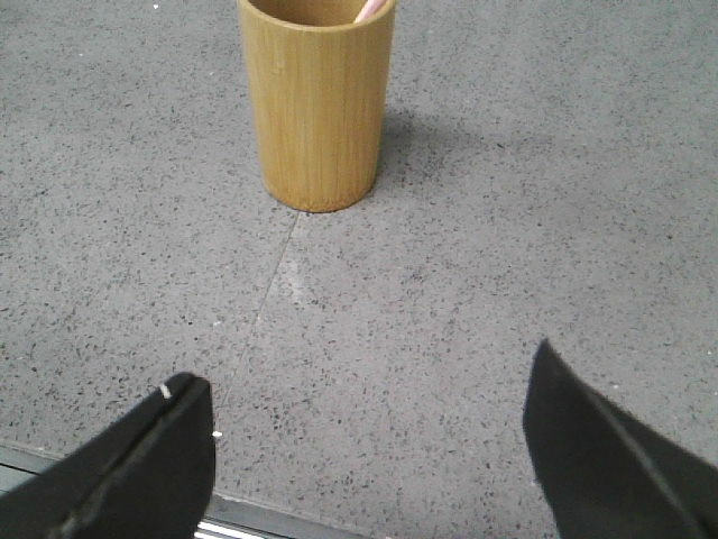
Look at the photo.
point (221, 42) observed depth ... 46.9 cm
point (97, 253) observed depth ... 33.7 cm
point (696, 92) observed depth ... 44.9 cm
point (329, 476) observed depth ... 26.6 cm
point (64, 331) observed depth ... 30.6 cm
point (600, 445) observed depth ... 8.4 cm
